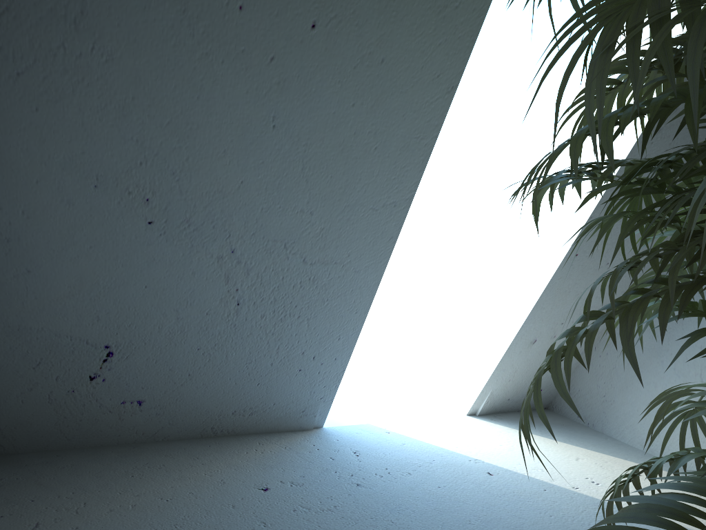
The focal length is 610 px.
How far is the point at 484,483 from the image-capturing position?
1956 mm

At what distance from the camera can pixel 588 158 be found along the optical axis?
2029 mm

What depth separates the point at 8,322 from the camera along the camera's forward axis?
165cm

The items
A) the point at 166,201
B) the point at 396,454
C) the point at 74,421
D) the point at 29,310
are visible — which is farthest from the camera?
the point at 396,454

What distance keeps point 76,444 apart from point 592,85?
81.9 inches

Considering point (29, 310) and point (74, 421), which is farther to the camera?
point (74, 421)

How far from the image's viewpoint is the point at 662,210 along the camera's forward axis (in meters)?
0.65

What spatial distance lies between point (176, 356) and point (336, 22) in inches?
44.2

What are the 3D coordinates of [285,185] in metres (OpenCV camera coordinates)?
(-0.18, -0.21, 1.60)

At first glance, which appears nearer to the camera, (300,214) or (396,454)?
(300,214)

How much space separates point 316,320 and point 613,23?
5.23 ft

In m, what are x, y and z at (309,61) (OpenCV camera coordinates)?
(-0.10, -0.46, 1.39)

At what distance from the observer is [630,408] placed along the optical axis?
2393mm

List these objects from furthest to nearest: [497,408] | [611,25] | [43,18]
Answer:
[497,408], [43,18], [611,25]

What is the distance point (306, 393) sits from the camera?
224 centimetres

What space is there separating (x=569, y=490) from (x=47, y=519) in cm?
152

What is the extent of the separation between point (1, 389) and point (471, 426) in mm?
1712

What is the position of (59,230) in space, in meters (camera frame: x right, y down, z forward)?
(-0.72, -0.08, 1.50)

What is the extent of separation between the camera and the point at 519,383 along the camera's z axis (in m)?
2.61

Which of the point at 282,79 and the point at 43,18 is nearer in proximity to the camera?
the point at 43,18

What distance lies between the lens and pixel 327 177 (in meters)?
1.62

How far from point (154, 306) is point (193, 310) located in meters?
0.11

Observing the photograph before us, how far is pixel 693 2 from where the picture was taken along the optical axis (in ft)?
1.38
